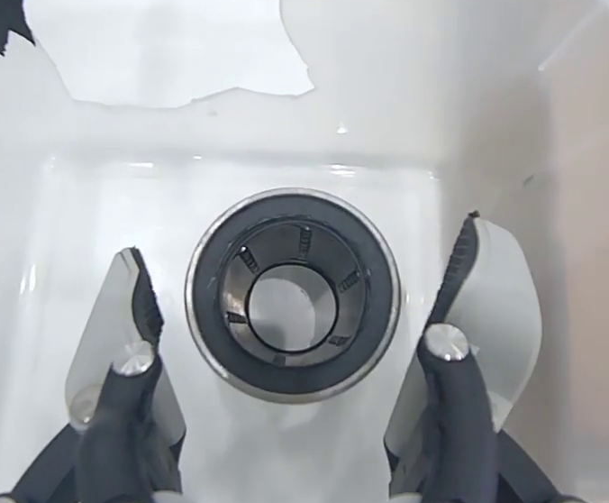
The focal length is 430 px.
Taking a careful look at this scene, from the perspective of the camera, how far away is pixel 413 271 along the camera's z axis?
0.17 m

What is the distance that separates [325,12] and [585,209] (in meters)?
0.08

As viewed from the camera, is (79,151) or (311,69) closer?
(311,69)

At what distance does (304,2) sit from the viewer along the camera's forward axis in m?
0.10

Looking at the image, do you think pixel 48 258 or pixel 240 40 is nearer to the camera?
pixel 240 40

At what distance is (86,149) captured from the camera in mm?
179

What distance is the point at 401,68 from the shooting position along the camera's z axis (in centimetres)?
12.1

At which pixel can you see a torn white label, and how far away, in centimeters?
(168, 48), 11.6 centimeters

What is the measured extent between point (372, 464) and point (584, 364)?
0.09 meters

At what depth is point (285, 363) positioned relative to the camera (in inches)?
3.97

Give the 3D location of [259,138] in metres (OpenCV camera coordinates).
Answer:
(-0.018, -0.044, 0.167)

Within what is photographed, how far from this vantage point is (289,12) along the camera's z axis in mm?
102

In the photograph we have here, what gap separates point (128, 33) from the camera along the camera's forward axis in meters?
0.11

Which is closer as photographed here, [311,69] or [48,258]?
[311,69]

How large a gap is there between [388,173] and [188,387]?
0.382 ft

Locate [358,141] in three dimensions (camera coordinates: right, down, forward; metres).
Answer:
(0.020, -0.043, 0.165)

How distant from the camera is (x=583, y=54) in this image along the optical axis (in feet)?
0.31

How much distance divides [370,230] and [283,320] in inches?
2.95
